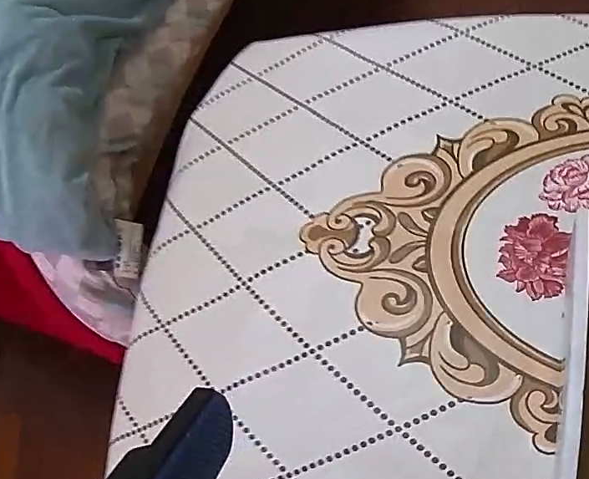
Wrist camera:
1. Check: pixel [98, 196] nearer than 0.54 metres to camera? (Y/N)
Y.
2. Would the patterned table seen at [298, 310] be farther from the viewpoint than pixel [30, 163]? (Y/N)
N.
3. Which one is more distant from the lens: pixel [397, 131] or pixel [383, 421]?
Pixel [397, 131].
